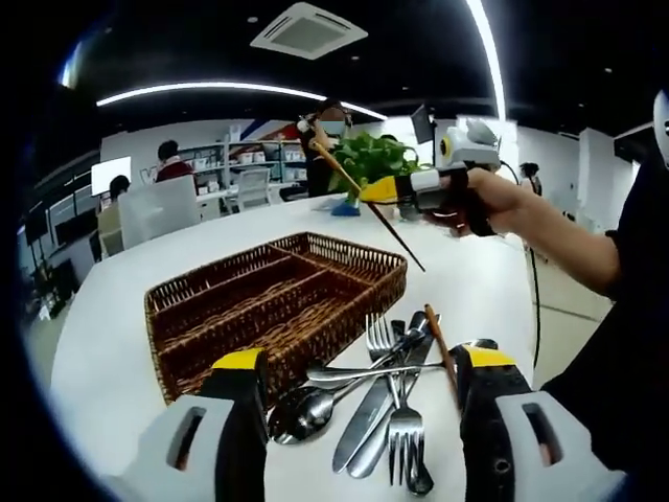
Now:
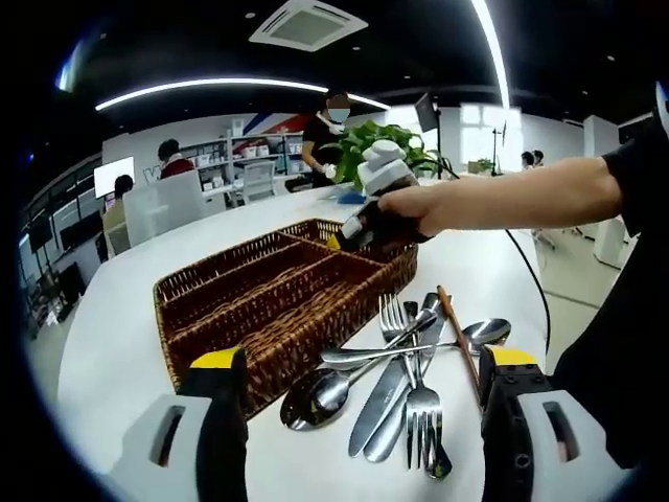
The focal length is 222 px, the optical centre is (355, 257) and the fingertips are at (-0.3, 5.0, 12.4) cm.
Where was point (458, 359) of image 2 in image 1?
[443, 380]
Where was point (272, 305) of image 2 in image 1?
[260, 321]
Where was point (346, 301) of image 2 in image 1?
[332, 321]
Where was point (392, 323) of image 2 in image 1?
[378, 342]
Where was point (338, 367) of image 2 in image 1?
[323, 385]
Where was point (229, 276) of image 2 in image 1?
[219, 289]
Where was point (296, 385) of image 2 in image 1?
[282, 401]
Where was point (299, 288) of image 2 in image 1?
[287, 303]
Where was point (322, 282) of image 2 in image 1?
[310, 299]
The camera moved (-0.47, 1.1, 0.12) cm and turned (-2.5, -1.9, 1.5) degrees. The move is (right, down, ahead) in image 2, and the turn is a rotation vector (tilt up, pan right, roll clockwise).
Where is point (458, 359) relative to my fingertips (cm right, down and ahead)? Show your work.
Same point in image 1: (443, 380)
Lens distortion: too large to triangulate
Depth by eye ~ 18.5 cm
Right of the camera ~ 10.2 cm
Down from the camera ~ 10.0 cm
From the fingertips = (right, down, depth) - fingertips = (10.2, 10.0, 18.5) - (-0.3, 5.0, 12.4) = (10.5, 5.0, 6.1) cm
Between the fingers? no
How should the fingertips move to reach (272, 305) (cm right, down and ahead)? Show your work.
Same point in image 1: (260, 321)
Lens distortion: small
With the camera's turn undone = (260, 321) rotated by (2.5, 1.9, -1.5) degrees = (271, 312)
Shift in y = 312 - 305 = 7 px, too small to triangulate
Depth by eye ~ 23.9 cm
Right of the camera ~ -9.6 cm
Down from the camera ~ 5.6 cm
From the fingertips = (right, down, depth) - fingertips = (-9.6, 5.6, 23.9) - (-0.3, 5.0, 12.4) = (-9.3, 0.6, 11.5) cm
Between the fingers? no
